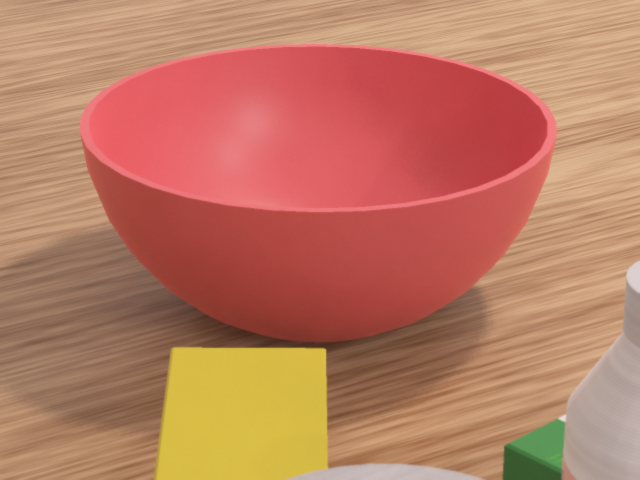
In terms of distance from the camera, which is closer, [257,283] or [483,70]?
[257,283]

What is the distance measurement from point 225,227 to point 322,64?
15.2 cm

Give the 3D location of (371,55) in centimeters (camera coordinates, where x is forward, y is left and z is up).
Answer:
(76.9, -1.9, 6.8)

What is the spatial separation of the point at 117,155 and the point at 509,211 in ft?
0.481

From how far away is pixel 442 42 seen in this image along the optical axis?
98.6 cm

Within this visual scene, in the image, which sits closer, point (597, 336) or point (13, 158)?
point (597, 336)

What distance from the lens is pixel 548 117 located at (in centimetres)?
70.4

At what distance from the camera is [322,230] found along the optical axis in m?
0.631

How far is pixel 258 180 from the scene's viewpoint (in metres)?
0.768

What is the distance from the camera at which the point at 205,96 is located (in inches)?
30.03

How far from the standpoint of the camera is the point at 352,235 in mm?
633

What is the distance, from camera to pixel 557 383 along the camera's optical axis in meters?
0.670

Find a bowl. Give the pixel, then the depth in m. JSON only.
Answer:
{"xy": [317, 158], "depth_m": 0.774}

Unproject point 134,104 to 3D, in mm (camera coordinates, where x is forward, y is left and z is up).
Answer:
(739, 66, 48)

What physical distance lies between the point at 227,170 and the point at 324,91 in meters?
0.047

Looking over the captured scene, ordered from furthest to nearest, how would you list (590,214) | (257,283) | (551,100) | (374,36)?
(374,36)
(551,100)
(590,214)
(257,283)

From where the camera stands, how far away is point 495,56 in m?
0.968
